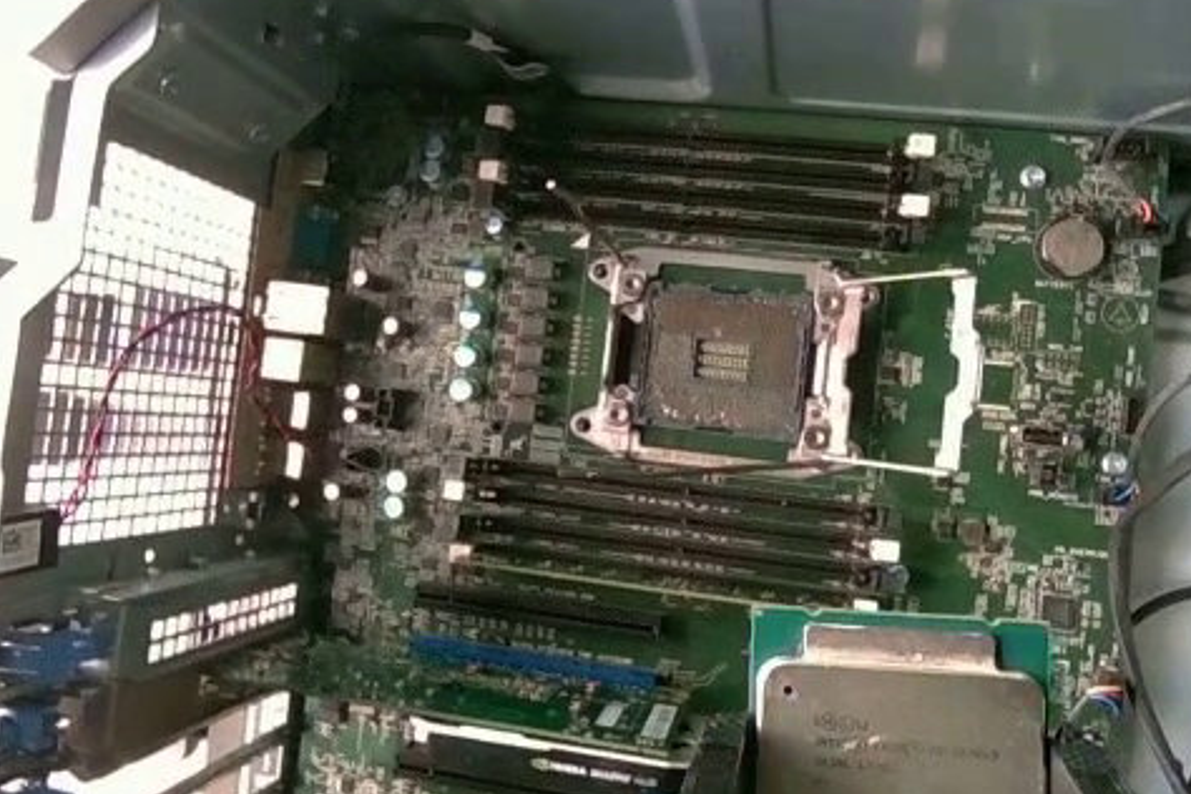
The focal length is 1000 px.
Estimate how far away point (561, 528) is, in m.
0.363
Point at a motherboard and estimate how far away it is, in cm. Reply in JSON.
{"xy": [687, 370], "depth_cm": 36.2}
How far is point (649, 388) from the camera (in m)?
0.363
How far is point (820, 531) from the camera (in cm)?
34.9
